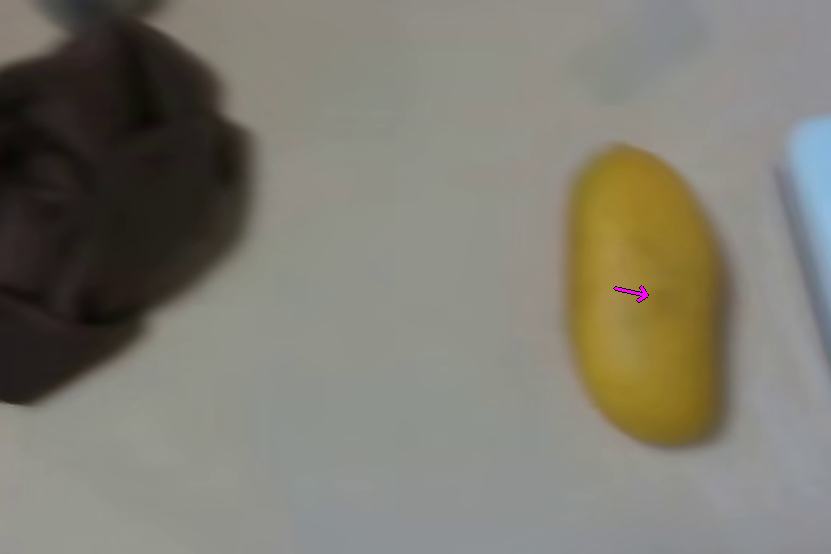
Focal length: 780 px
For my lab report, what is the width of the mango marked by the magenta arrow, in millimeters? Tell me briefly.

Around 70 millimetres, I'd say.

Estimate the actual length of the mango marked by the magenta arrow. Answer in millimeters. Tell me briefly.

138 millimetres end to end.

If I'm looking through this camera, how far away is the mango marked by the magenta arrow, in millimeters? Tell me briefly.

345 millimetres or so.

